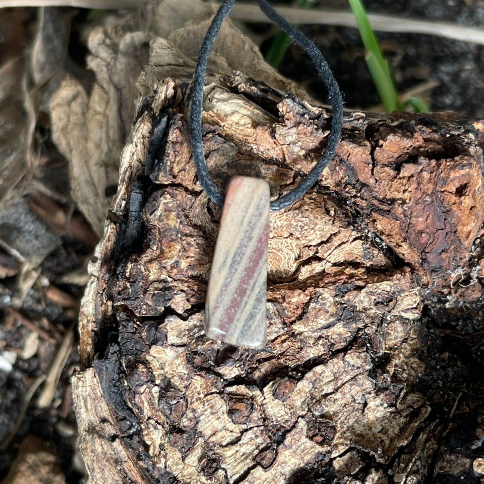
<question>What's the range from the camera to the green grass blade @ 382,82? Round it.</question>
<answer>approximately 6 inches</answer>
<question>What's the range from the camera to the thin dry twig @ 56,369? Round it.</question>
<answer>approximately 6 inches</answer>
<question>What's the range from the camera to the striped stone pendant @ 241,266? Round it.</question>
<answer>approximately 5 inches</answer>
